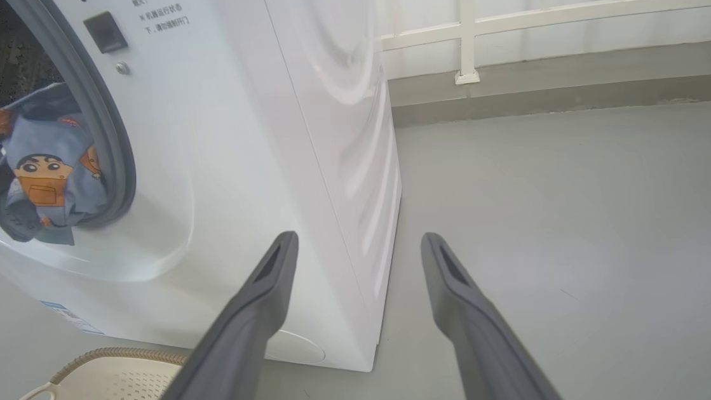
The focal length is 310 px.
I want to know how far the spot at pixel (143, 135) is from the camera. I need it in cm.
Approx. 24.0 cm.
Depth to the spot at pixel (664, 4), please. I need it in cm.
Approx. 79.2 cm.
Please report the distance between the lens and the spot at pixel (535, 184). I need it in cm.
Approx. 65.3 cm.
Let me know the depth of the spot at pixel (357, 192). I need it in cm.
Approx. 37.5 cm.
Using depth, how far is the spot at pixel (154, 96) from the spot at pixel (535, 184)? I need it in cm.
Approx. 67.2 cm.
